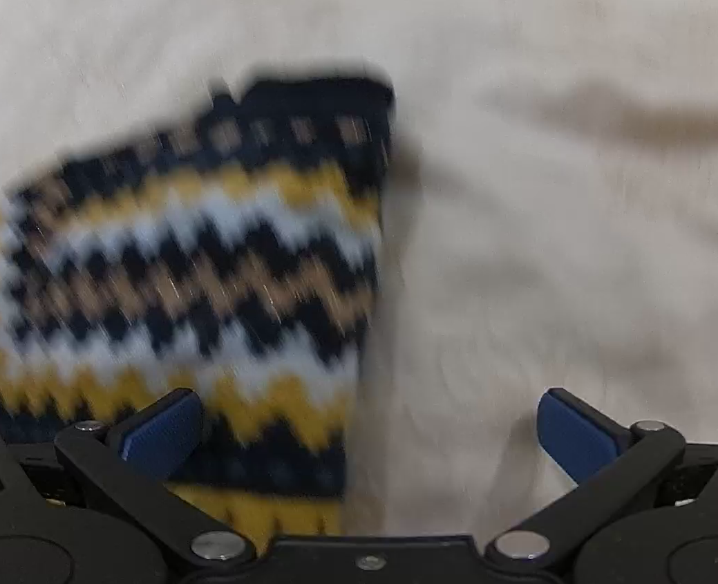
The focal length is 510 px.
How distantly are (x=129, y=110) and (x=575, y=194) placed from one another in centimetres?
23.4

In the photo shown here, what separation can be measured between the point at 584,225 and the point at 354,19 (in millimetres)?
168

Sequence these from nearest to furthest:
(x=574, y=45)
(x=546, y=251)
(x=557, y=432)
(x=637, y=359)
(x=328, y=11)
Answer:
1. (x=557, y=432)
2. (x=637, y=359)
3. (x=546, y=251)
4. (x=574, y=45)
5. (x=328, y=11)

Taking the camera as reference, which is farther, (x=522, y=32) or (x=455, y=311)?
(x=522, y=32)

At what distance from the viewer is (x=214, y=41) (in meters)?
0.270

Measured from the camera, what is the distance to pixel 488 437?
0.503ft

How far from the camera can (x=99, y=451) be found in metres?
0.080

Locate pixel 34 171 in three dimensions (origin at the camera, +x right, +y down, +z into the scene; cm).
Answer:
(-18.9, -6.9, 25.1)

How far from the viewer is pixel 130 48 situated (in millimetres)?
285

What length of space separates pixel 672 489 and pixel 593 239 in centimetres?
11.8

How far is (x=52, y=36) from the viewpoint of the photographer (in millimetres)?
314

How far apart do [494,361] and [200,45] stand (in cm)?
24.3

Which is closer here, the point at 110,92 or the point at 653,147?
the point at 653,147

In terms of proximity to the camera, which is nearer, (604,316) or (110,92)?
(604,316)

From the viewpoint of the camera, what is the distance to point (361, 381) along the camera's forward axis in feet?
0.556

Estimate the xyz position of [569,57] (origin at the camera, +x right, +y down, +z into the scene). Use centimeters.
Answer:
(10.0, -11.2, 21.5)

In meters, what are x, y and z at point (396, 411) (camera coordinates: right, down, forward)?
(0.012, 0.038, 0.163)

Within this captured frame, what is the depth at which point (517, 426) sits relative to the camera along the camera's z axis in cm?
15.3

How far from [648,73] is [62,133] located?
32.4 centimetres

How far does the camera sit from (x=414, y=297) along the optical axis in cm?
18.0

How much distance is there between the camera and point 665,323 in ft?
0.520

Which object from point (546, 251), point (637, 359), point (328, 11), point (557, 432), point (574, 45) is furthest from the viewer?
point (328, 11)

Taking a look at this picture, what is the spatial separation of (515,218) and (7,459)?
0.175m
